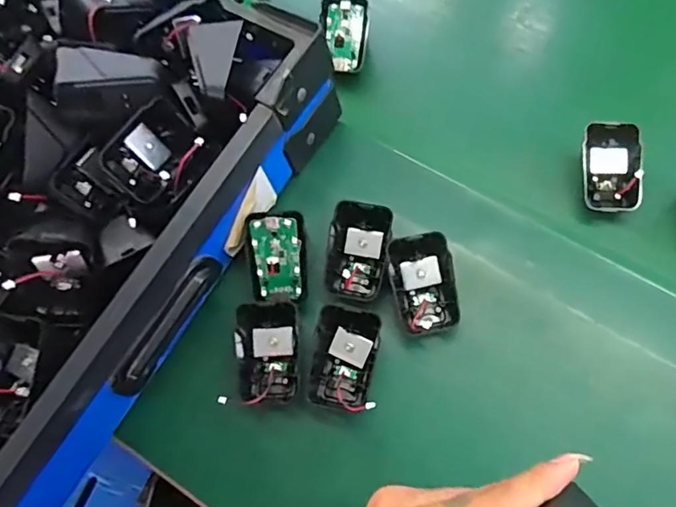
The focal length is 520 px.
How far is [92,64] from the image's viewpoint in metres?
0.386

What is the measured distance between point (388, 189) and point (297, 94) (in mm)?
106

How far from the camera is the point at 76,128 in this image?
0.394 meters

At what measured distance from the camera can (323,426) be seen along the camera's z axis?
368mm

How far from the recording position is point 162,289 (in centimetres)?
36.2

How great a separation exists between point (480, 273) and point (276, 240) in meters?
0.152

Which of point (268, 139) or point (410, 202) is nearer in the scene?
point (268, 139)

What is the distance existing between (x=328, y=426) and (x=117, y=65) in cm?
28.7

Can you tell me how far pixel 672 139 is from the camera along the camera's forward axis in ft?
2.049

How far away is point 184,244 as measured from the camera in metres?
0.360

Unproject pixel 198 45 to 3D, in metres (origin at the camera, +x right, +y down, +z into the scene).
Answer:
(-0.091, -0.144, 0.389)

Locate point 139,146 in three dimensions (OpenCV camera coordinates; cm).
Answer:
(-12.9, -7.2, 38.6)

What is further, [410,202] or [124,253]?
[410,202]

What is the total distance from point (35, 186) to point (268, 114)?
155mm

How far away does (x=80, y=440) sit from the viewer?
366mm

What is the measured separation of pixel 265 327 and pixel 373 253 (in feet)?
0.306

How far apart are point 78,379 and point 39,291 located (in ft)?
0.239

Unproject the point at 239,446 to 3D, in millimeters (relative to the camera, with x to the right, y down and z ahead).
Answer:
(-63, 134, 372)

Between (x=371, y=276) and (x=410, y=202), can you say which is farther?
(x=410, y=202)

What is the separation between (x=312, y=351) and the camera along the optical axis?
0.362m

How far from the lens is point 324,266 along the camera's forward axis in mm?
389
